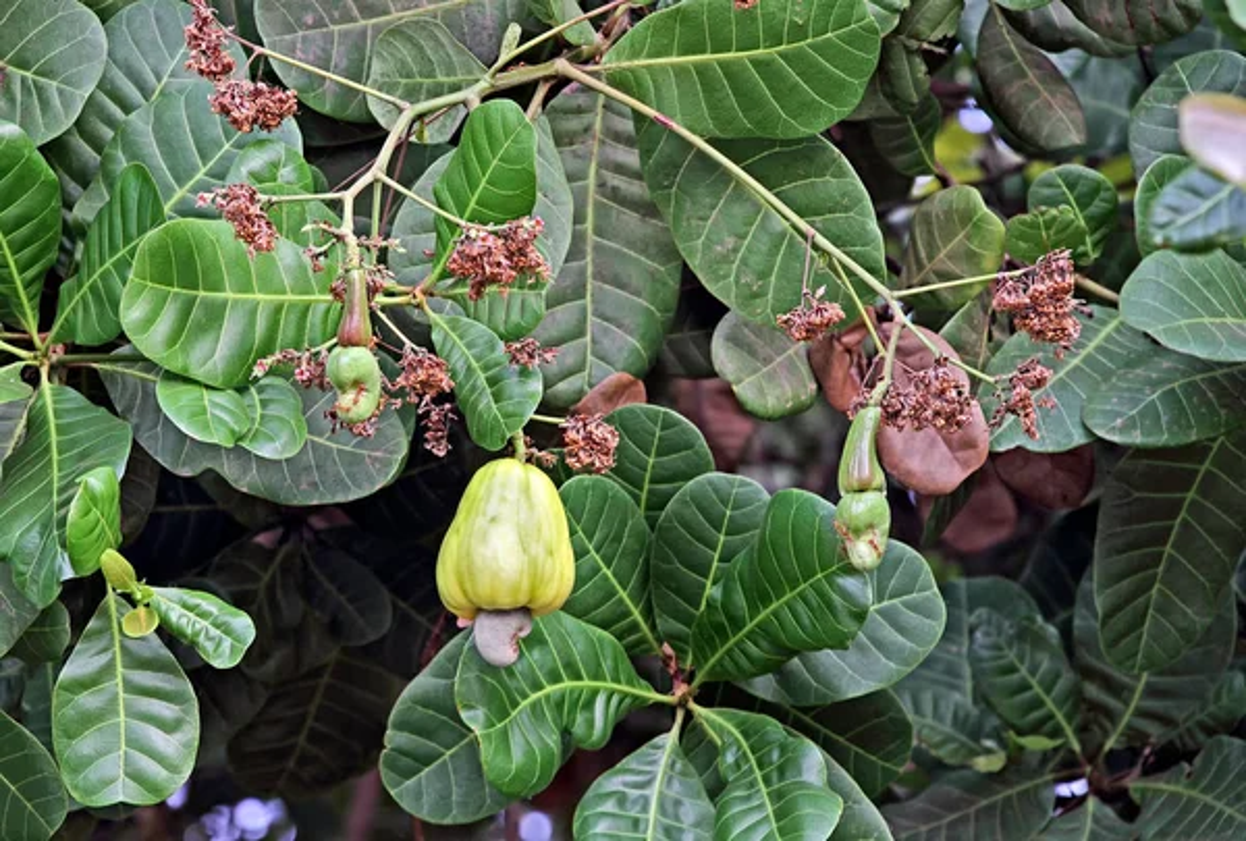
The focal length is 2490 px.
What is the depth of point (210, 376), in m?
1.29
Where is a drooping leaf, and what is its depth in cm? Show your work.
Pixel: (607, 256)
Endpoints: (599, 94), (607, 372)
Apparent span = √((607 - 599)² + (372 - 94)²) = 278 px
Actual span ≈ 16.2 cm
Depth = focal length × actual span / apparent span = 2490 × 16.2 / 278 = 145.1 cm
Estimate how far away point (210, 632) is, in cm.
127.2
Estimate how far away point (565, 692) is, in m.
1.35
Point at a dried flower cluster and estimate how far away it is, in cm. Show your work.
Pixel: (499, 256)
Endpoints: (447, 268), (534, 246)
Apparent span = √((534 - 447)² + (268 - 246)²) = 90 px
Actual span ≈ 4.4 cm
Depth = focal length × actual span / apparent span = 2490 × 4.4 / 90 = 121.7 cm
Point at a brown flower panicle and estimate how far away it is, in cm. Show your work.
Pixel: (252, 104)
Endpoints: (208, 98), (298, 111)
Apparent span = √((298 - 208)² + (111 - 98)²) = 91 px
Actual span ≈ 4.5 cm
Depth = focal length × actual span / apparent span = 2490 × 4.5 / 91 = 123.1 cm
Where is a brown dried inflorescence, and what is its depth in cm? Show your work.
Pixel: (1043, 302)
Endpoints: (1031, 268), (1062, 356)
Apparent span = √((1062 - 1031)² + (356 - 268)²) = 93 px
Actual span ≈ 4.8 cm
Depth = focal length × actual span / apparent span = 2490 × 4.8 / 93 = 128.5 cm
